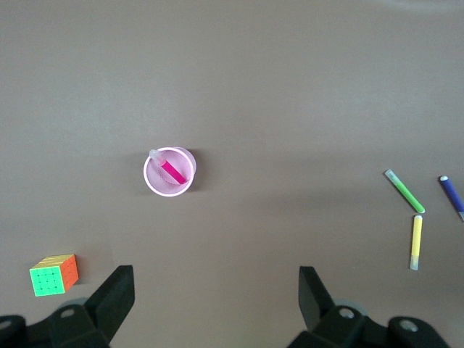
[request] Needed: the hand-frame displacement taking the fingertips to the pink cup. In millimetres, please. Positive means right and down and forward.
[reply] (-143, -19, 404)
